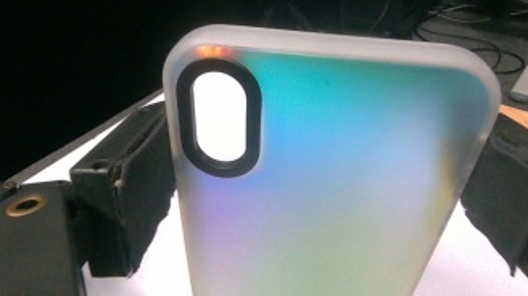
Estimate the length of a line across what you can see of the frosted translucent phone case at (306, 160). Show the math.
True size: about 6.7 cm
Opposite edges: (176, 160), (474, 160)
Size in pixels = 474 - 176 = 298 px
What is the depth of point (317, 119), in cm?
7.4
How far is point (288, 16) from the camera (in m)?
1.586
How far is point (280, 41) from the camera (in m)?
0.069
